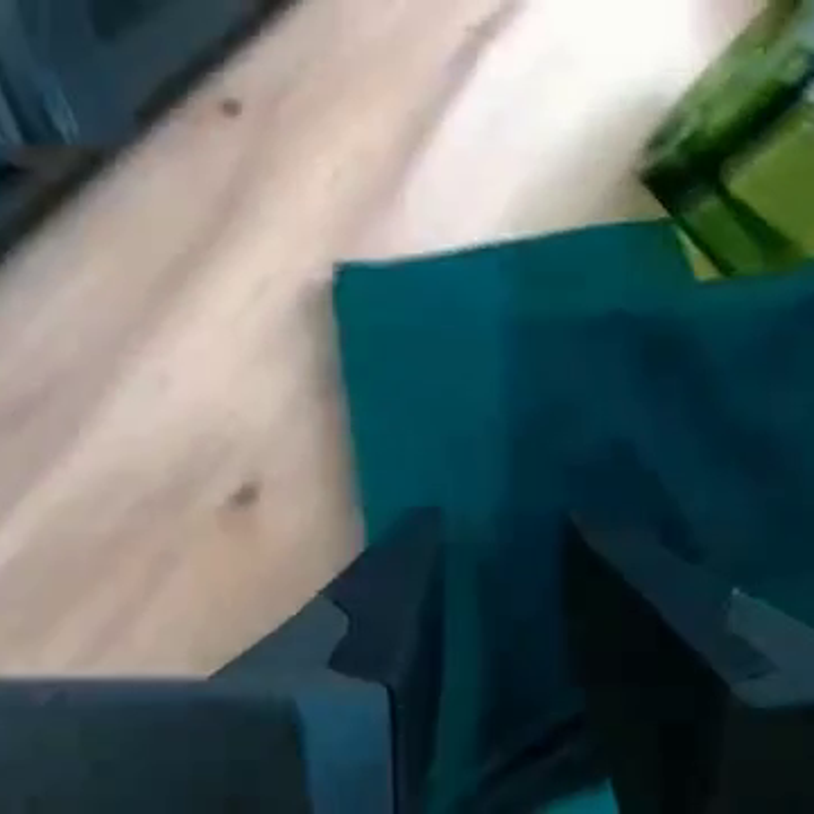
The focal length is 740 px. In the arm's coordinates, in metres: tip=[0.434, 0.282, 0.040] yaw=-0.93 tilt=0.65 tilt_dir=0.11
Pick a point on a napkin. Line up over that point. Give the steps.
Napkin: pixel (625, 453)
Spot straight below the gripper: (486, 543)
Error right in the image ≈ 0.022 m
Error up in the image ≈ 0.015 m
Image right, in the arm's axes = (cos(yaw), sin(yaw)) = (cos(-0.93), sin(-0.93)) = (0.598, -0.802)
Image up, in the arm's axes = (-sin(yaw), cos(yaw)) = (0.802, 0.598)
Move = error right × image right + error up × image up = 0.022 × (0.598, -0.802) + 0.015 × (0.802, 0.598) = (0.025, -0.009) m
Goal = tip + move = (0.434, 0.282) + (0.025, -0.009) = (0.459, 0.273) m
Length of the move = √(0.025² + (-0.009)²) = 0.027 m
Lined up before the move (within 0.02 m)? 0.027 ≥ 0.02, so no
